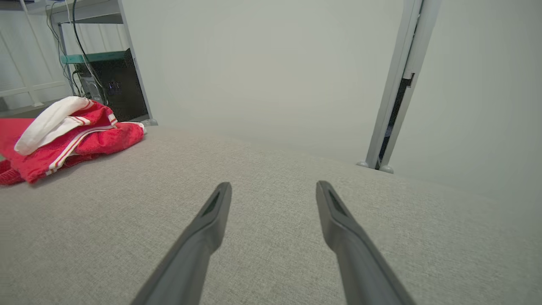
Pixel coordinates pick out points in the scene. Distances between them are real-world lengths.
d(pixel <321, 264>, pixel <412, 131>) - 53.5 centimeters
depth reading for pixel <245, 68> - 68.6 centimeters
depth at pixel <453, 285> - 18.1 centimeters
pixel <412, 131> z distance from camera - 56.4 centimeters
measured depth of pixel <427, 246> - 21.9 centimeters
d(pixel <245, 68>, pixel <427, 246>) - 67.3 centimeters
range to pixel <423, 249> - 21.6 centimeters
